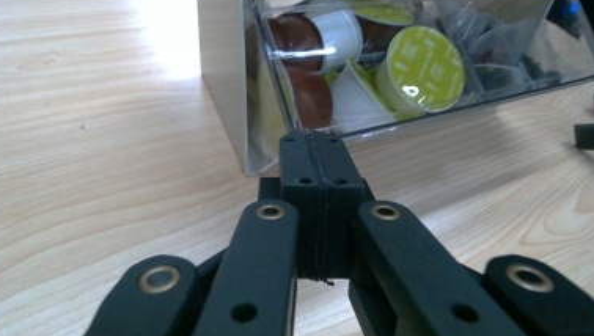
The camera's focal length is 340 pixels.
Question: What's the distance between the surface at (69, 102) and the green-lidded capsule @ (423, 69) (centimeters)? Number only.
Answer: 25.9

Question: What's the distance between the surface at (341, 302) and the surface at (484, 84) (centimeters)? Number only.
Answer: 17.3

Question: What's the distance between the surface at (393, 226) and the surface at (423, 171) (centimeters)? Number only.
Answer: 21.8

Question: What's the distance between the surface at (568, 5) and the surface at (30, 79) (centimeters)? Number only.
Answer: 42.5

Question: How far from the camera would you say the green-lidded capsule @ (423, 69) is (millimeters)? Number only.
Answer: 198

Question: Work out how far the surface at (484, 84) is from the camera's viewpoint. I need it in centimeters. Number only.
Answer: 23.4

